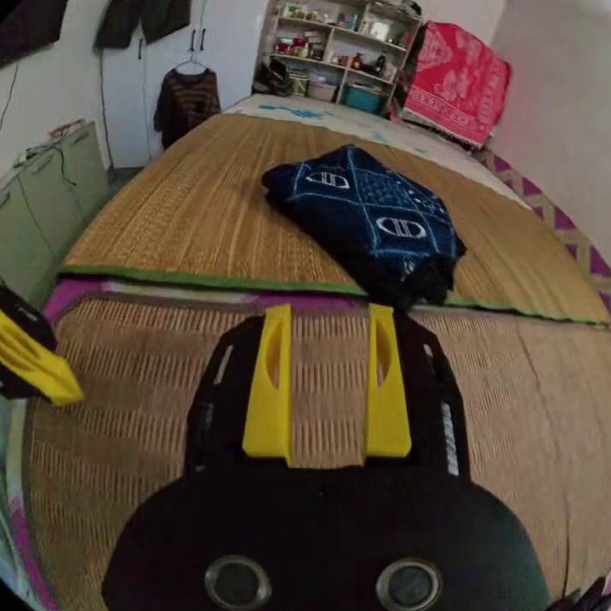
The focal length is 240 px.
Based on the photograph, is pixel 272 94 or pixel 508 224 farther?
pixel 272 94

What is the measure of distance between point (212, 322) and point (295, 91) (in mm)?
2332

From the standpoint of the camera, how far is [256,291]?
0.986ft

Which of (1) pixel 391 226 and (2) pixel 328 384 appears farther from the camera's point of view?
(1) pixel 391 226

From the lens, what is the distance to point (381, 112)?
1736mm

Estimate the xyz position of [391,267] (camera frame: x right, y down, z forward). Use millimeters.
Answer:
(119, -53, 319)

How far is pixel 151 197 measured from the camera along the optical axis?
0.387 meters

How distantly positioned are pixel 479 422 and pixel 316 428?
21.2 cm

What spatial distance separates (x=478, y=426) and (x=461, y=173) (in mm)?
1331

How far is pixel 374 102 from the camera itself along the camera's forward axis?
1707mm

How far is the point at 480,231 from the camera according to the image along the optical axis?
0.572 m

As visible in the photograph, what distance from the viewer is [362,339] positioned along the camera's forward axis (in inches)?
11.16

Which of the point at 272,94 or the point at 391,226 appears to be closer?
the point at 391,226

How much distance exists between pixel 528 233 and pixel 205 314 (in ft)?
4.062

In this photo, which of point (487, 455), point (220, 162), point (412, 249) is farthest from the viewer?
point (220, 162)

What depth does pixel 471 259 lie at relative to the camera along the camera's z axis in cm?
45.0

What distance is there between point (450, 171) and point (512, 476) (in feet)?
4.108

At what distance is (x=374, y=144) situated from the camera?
88.9cm

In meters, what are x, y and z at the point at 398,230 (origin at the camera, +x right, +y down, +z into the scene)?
(0.151, -0.124, 0.363)

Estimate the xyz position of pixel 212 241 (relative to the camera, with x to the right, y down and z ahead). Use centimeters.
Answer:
(-14.0, -9.5, 33.9)

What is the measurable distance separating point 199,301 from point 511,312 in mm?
551

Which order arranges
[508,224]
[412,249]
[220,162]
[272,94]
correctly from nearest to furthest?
[412,249], [220,162], [508,224], [272,94]

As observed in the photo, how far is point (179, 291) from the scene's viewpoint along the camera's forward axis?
28.2cm
